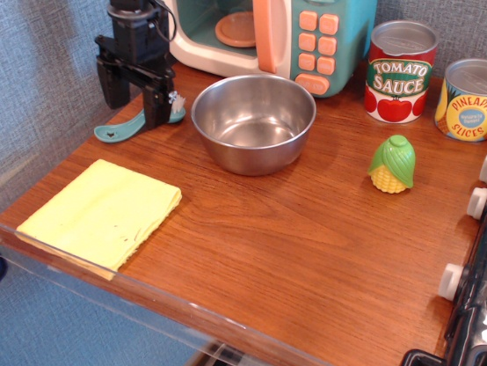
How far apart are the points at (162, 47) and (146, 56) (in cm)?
2.1
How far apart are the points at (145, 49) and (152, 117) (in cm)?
6.3
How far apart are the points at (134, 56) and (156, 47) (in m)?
0.027
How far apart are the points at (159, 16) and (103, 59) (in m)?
0.077
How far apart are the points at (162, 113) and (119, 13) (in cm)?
10.2
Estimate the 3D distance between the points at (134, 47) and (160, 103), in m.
0.055
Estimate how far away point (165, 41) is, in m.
0.514
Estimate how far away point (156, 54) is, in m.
0.512
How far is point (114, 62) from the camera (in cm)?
53.2
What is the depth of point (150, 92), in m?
0.498
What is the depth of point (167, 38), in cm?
51.4
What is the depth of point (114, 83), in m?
0.543
